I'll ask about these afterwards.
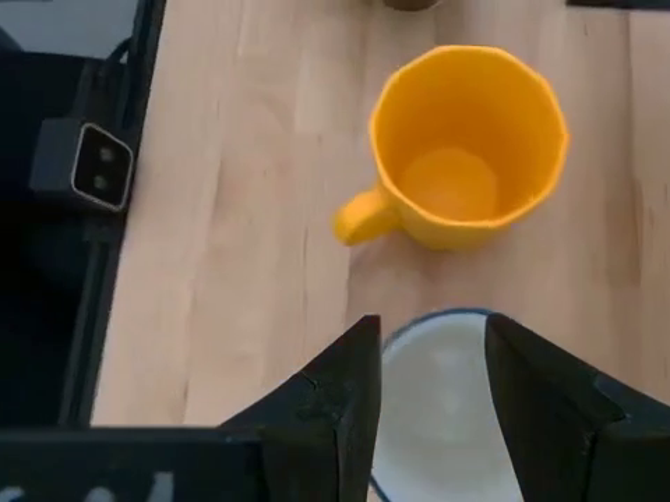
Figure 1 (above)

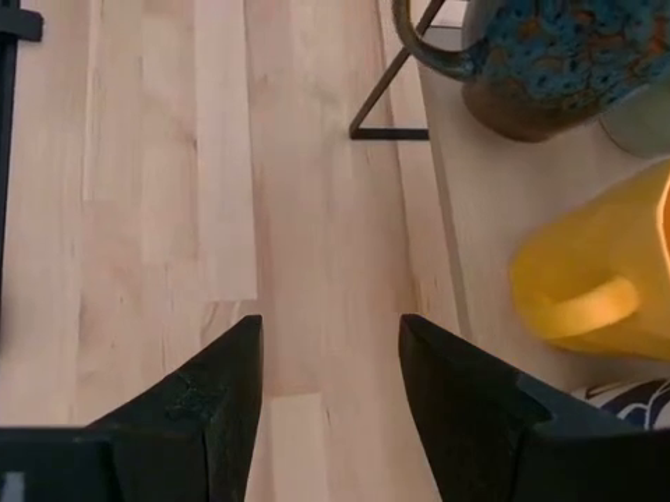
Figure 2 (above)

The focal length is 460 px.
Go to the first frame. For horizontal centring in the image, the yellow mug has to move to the left.
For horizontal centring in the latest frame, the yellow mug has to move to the left.
